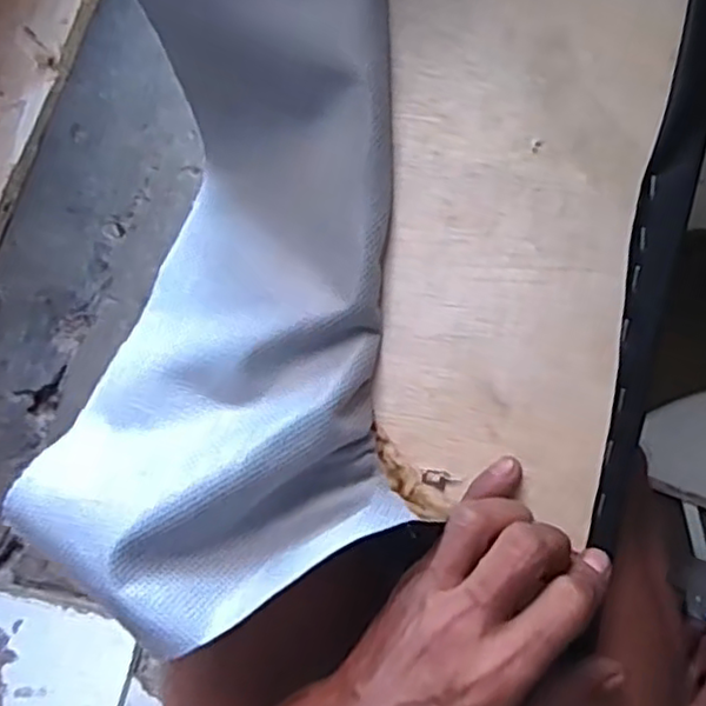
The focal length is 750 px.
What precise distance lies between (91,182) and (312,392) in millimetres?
597

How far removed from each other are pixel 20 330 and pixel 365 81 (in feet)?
1.99

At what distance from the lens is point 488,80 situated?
0.33 m

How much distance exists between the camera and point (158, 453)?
13.87 inches

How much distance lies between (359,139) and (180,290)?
11.9 centimetres

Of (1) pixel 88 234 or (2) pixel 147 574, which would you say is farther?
(1) pixel 88 234

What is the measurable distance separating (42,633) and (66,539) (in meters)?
0.49

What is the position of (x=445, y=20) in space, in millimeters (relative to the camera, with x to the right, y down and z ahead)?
(44, -157, 331)

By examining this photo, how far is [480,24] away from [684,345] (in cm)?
42.0

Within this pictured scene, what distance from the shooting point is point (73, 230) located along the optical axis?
2.757 ft

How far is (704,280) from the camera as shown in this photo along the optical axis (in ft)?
2.02

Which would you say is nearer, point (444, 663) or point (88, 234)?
point (444, 663)

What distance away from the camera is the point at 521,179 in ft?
1.09

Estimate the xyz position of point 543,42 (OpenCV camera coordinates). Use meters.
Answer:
(0.089, -0.145, 0.322)

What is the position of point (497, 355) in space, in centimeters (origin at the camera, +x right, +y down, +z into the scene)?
(7.0, -0.1, 34.6)

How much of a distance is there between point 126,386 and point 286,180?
4.76 inches

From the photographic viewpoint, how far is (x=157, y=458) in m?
0.35

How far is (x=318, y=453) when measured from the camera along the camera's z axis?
13.61 inches

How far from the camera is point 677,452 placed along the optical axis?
659 mm

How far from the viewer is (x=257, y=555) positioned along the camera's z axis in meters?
0.35
